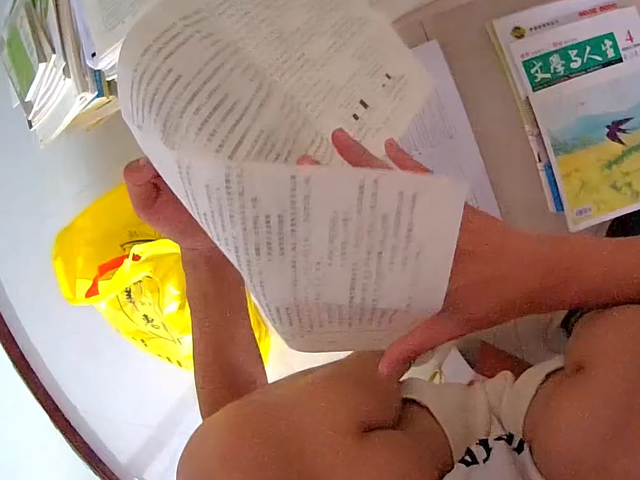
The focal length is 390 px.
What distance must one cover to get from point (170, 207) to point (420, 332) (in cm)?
21.5

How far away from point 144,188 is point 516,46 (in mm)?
425

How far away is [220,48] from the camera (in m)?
0.25

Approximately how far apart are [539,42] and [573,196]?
0.667ft

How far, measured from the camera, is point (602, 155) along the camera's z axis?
39.0cm

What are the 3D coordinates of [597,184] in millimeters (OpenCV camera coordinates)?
(351, -67, 405)

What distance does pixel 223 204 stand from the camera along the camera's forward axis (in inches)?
8.54

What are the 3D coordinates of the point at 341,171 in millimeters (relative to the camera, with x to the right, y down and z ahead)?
(11, -36, 206)

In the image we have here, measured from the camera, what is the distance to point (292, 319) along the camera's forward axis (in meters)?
0.28

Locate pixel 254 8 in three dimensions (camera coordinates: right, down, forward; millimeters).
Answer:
(-67, -202, 303)

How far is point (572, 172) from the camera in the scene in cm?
41.3

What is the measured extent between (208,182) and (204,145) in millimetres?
20

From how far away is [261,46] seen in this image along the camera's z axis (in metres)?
0.31

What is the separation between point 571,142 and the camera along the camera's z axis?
0.40 m

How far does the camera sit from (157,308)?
0.66m

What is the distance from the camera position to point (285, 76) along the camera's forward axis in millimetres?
330
